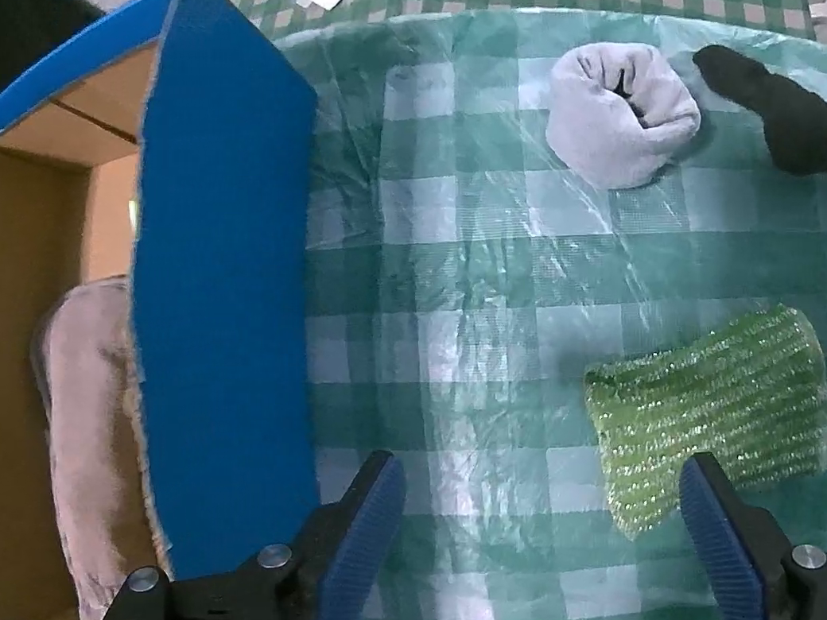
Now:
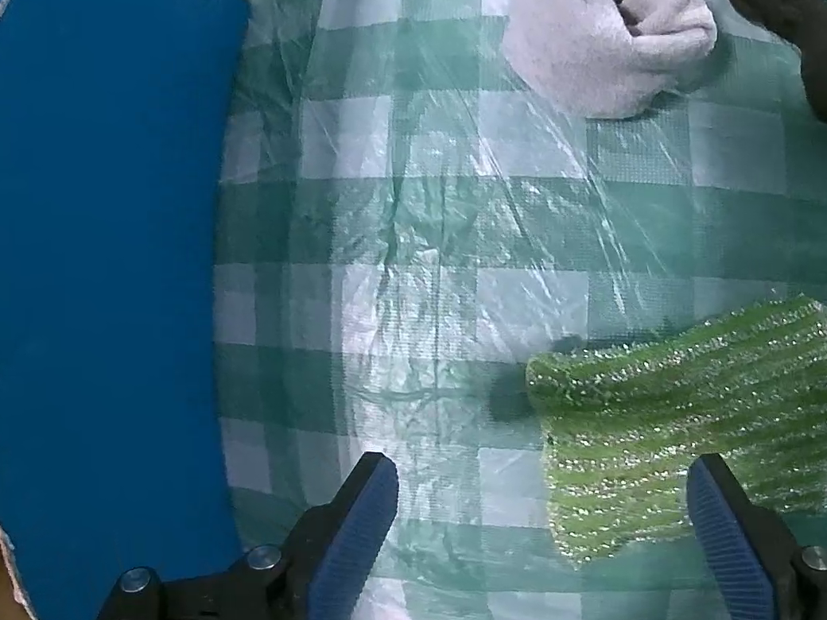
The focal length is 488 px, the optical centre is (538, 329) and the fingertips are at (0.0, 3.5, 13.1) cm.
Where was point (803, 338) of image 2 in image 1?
[785, 335]
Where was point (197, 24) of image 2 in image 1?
[282, 114]
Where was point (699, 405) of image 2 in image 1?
[713, 393]
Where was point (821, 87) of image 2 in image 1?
[779, 145]
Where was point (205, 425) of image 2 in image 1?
[305, 452]
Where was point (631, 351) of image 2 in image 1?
[660, 357]
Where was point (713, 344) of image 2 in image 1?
[718, 347]
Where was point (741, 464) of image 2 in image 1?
[750, 436]
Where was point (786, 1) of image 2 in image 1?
[748, 80]
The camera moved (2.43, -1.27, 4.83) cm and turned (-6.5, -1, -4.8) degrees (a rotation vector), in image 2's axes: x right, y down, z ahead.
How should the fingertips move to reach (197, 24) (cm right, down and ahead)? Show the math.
Same point in image 1: (282, 114)
Lens distortion: too large to triangulate
Depth by eye ≈ 11.6 cm
Right of the camera ≈ -12.2 cm
Down from the camera ≈ -10.9 cm
Offset = (right, down, depth) - fingertips = (-12.2, -10.9, 11.6) - (0.0, 3.5, 13.1) = (-12.2, -14.4, -1.5) cm
Between the fingers? no
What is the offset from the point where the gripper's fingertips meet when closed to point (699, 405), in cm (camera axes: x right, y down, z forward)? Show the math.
Same point in image 1: (713, 393)
Lens distortion: small
With the camera's turn undone = (713, 393) rotated by (6.5, 1, 4.8) degrees = (717, 352)
Shift in y = 352 - 405 = -53 px
Pixels from centre = 352 - 329 = 23 px
Depth = (focal length · move down - pixels from centre · move ahead) / shift = (488 · (-1.27) - 23 · 4.83) / (-53) = (-619.76 - 111.09) / (-53) = -730.85 / (-53) = 13.8 cm
Right of the camera ≈ 4.8 cm
Down from the camera ≈ 2.3 cm
Offset = (right, down, depth) - fingertips = (4.8, 2.3, 13.8) - (0.0, 3.5, 13.1) = (4.8, -1.2, 0.7) cm
Between the fingers? maybe
